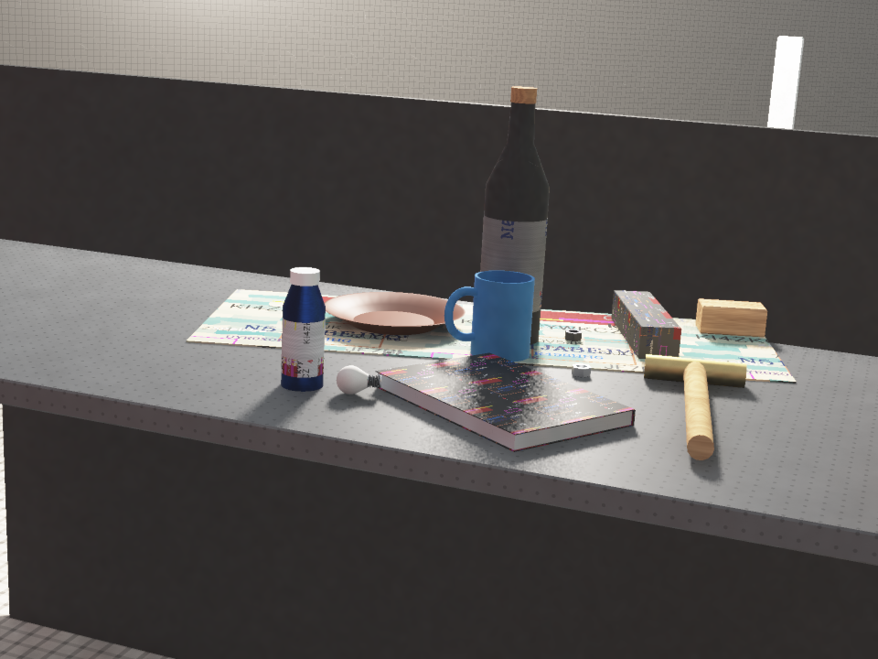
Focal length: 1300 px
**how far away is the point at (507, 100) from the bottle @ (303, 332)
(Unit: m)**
3.31

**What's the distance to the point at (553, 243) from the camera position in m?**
2.07

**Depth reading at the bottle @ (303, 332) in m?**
1.33

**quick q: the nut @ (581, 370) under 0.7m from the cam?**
no

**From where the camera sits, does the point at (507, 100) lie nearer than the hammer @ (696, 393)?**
no

